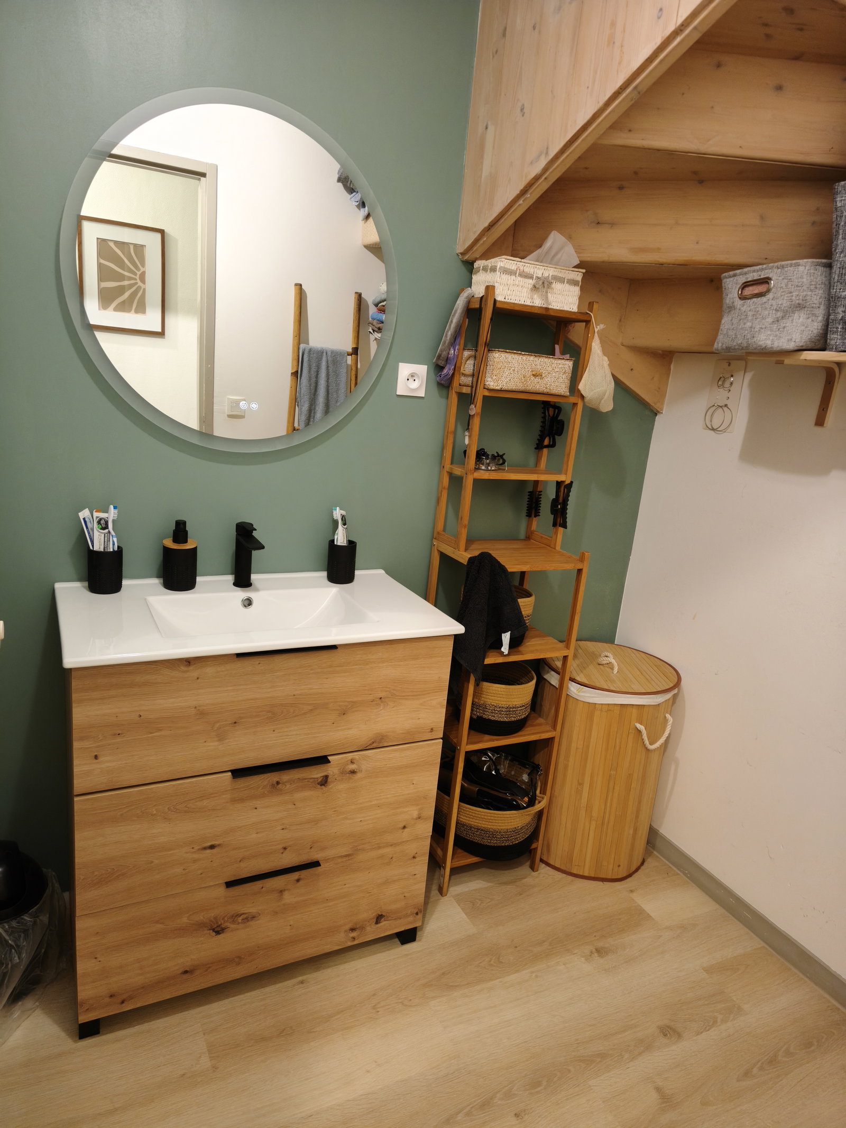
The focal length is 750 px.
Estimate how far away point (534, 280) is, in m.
1.869
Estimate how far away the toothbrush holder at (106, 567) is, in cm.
168.3
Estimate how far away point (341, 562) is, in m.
1.901
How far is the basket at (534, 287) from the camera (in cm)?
192.0
